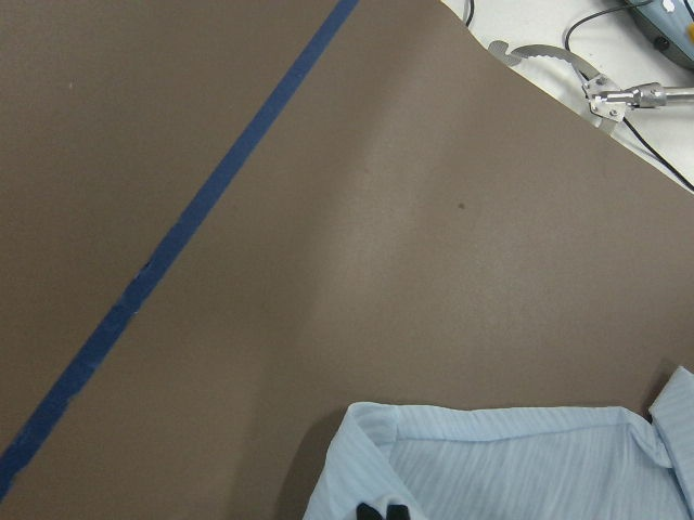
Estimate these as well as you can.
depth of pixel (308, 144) 27.4 cm
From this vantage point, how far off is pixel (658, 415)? 28.7 cm
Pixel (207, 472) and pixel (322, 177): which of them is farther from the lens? Pixel (322, 177)
